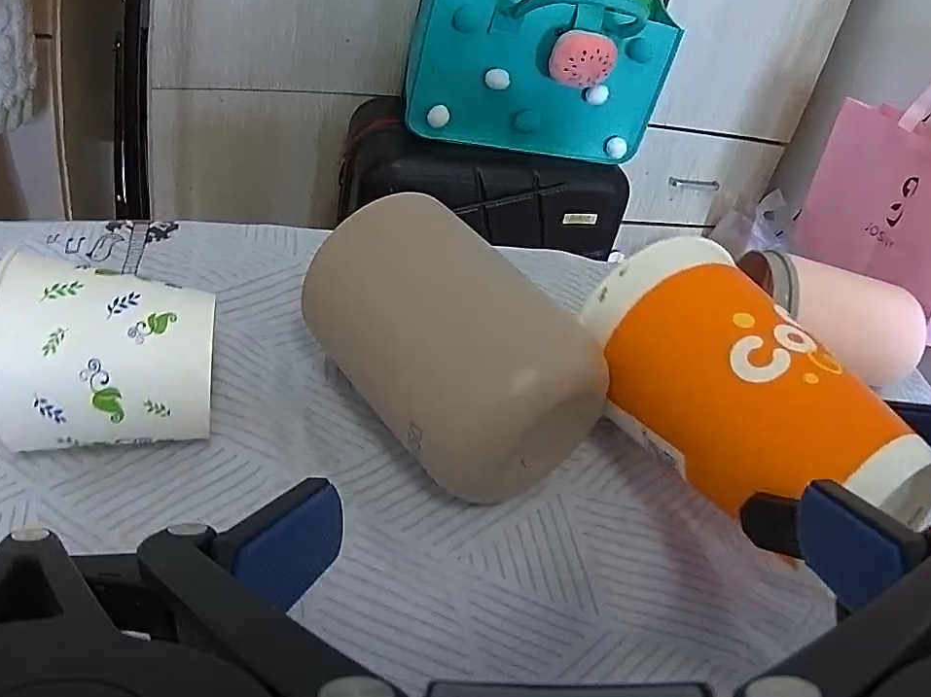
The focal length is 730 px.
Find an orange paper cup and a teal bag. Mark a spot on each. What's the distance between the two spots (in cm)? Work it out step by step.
Orange paper cup: at (720, 380), depth ≈ 23.3 cm
Teal bag: at (525, 55), depth ≈ 75.5 cm
Difference across the image ≈ 31.9 cm
Depth difference = 75.5 - 23.3 = 52.2 cm
Total distance = √(difference across the image² + depth difference²) = √(31.9² + 52.2²) = 61.2 cm
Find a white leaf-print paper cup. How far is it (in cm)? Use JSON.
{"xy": [88, 354], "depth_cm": 19.1}
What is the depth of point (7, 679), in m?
0.05
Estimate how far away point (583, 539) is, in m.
0.26
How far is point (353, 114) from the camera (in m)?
0.88
